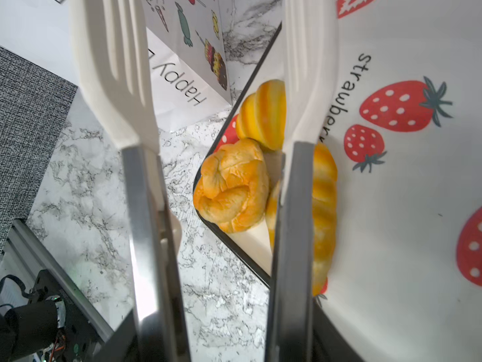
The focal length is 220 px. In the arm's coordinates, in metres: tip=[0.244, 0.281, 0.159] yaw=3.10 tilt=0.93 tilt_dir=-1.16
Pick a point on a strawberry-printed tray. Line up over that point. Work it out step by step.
Strawberry-printed tray: at (438, 134)
Spot straight below the gripper: (226, 282)
Error right in the picture: about 0.120 m
Error up in the picture: about 0.092 m
Picture right, in the arm's axes = (cos(yaw), sin(yaw)) = (cos(3.10), sin(3.10)) = (-0.999, 0.042)
Picture up, in the arm's axes = (-sin(yaw), cos(yaw)) = (-0.042, -0.999)
Move = error right * picture right + error up * picture up = 0.120 * (-0.999, 0.042) + 0.092 * (-0.042, -0.999) = (-0.124, -0.087) m
Goal = tip + move = (0.244, 0.281) + (-0.124, -0.087) = (0.120, 0.194) m
Distance to move = sqrt((-0.124)^2 + (-0.087)^2) = 0.151 m
Already lined up (within 0.02 m)? 0.151 >= 0.02, so no
